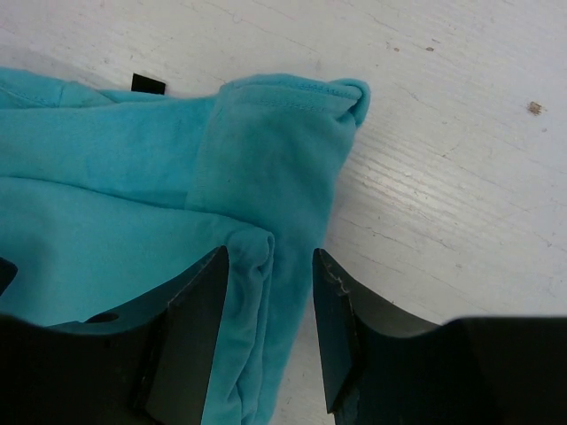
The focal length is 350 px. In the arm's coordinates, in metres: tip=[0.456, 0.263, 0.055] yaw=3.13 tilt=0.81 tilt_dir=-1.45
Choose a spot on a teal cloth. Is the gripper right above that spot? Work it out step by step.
Teal cloth: pixel (125, 185)
Going straight down, the gripper lands at: (272, 252)
Offset right in the image ≈ -0.076 m
Offset up in the image ≈ 0.030 m
Image right, in the arm's axes = (cos(yaw), sin(yaw)) = (cos(3.13), sin(3.13)) = (-1.000, 0.012)
Image up, in the arm's axes = (-sin(yaw), cos(yaw)) = (-0.012, -1.000)
Move = offset right × image right + offset up × image up = -0.076 × (-1.000, 0.012) + 0.030 × (-0.012, -1.000) = (0.076, -0.031) m
Goal = tip + move = (0.456, 0.263) + (0.076, -0.031) = (0.532, 0.232) m
Distance to move = √(0.076² + (-0.031)²) = 0.082 m
Lined up (within 0.02 m)? 0.082 ≥ 0.02, so no
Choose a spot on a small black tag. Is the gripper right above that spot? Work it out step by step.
Small black tag: pixel (144, 84)
Going straight down, the gripper lands at: (272, 252)
Offset right in the image ≈ -0.071 m
Offset up in the image ≈ 0.082 m
Image right, in the arm's axes = (cos(yaw), sin(yaw)) = (cos(3.13), sin(3.13)) = (-1.000, 0.012)
Image up, in the arm's axes = (-sin(yaw), cos(yaw)) = (-0.012, -1.000)
Move = offset right × image right + offset up × image up = -0.071 × (-1.000, 0.012) + 0.082 × (-0.012, -1.000) = (0.070, -0.083) m
Goal = tip + move = (0.456, 0.263) + (0.070, -0.083) = (0.526, 0.180) m
Distance to move = √(0.070² + (-0.083)²) = 0.109 m
Lined up (within 0.02 m)? 0.109 ≥ 0.02, so no
